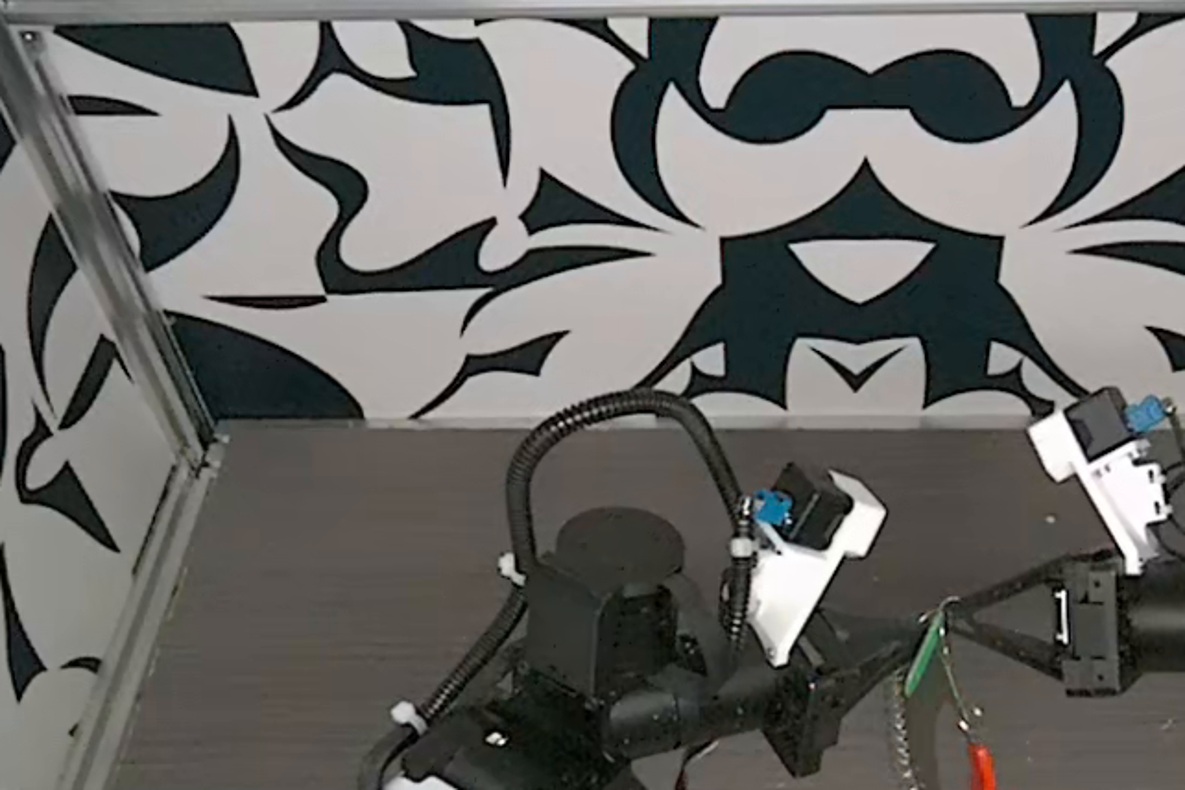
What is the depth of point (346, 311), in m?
1.200
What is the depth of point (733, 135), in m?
1.076
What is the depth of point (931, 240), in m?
1.148
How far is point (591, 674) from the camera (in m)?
0.601
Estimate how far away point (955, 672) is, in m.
0.755
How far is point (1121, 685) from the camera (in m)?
0.672
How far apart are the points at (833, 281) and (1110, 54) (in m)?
0.286
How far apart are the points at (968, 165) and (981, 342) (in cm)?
17.6
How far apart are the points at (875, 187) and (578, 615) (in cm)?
63.5
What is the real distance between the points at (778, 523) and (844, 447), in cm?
61.8
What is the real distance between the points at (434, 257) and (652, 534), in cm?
63.0
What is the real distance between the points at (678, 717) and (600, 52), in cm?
57.6
